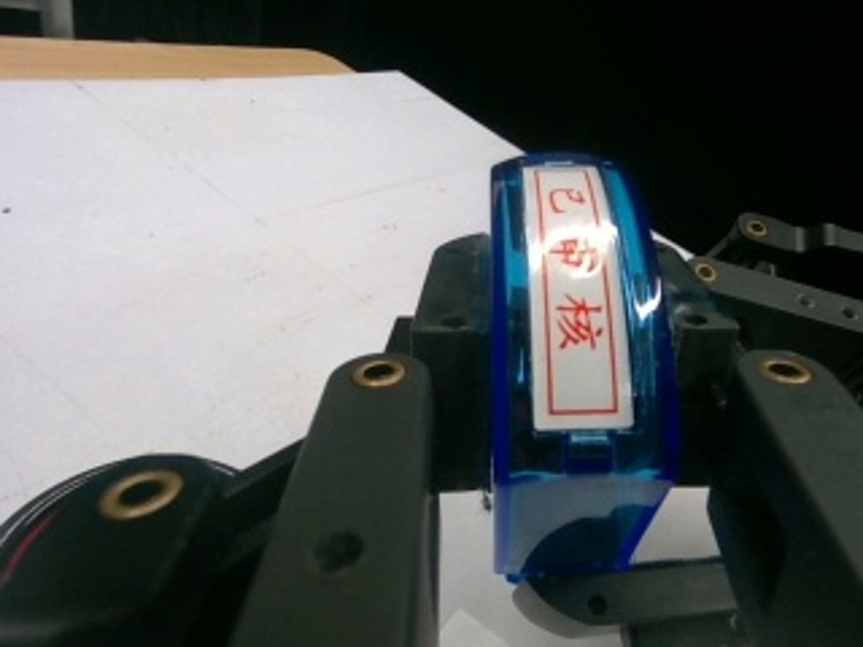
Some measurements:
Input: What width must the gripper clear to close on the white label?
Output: 13 mm
